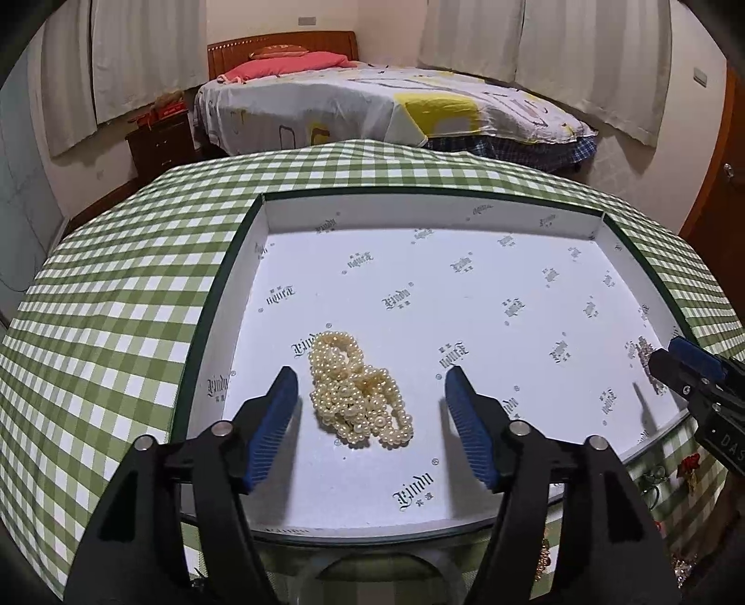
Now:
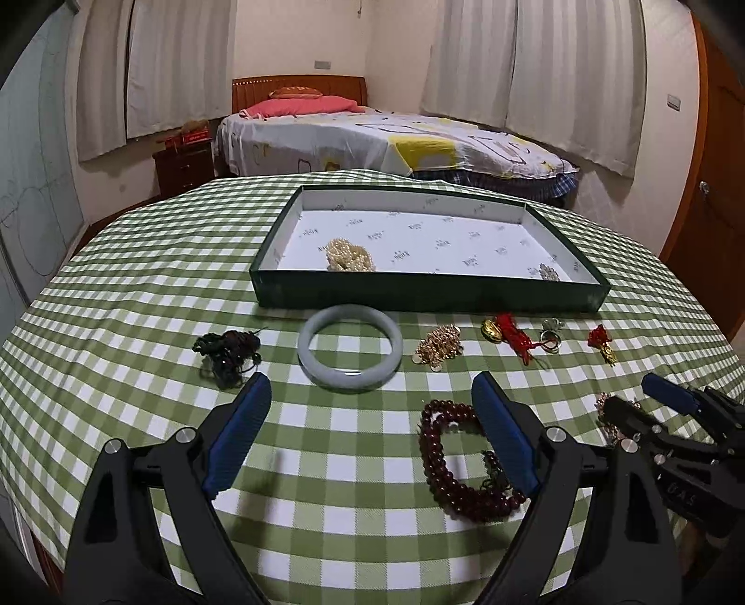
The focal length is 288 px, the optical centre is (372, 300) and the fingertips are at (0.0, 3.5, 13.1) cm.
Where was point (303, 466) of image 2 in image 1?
out of view
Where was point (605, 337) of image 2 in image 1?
[695, 464]
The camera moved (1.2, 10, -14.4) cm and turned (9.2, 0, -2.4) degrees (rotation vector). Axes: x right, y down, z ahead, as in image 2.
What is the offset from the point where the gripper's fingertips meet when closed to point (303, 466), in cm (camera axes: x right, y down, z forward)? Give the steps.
Same point in image 1: out of view, so can't triangulate
Depth by eye ≈ 12.4 cm
Right of the camera ≈ -3.5 cm
Down from the camera ≈ 8.3 cm
Offset = (right, down, depth) - fingertips = (-3.5, 8.3, 12.4) - (0.0, 3.5, 13.1) = (-3.5, 4.8, -0.7) cm
Would the fingertips close on that exact spot? no
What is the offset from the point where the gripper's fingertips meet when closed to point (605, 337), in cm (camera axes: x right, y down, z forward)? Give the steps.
Same point in image 1: (695, 464)
Lens distortion: too large to triangulate
Depth by eye ≈ 19.0 cm
Right of the camera ≈ 20.6 cm
Down from the camera ≈ 3.2 cm
Offset = (right, down, depth) - fingertips = (20.6, 3.2, 19.0) - (0.0, 3.5, 13.1) = (20.6, -0.3, 5.9) cm
Would the fingertips close on that exact spot? no
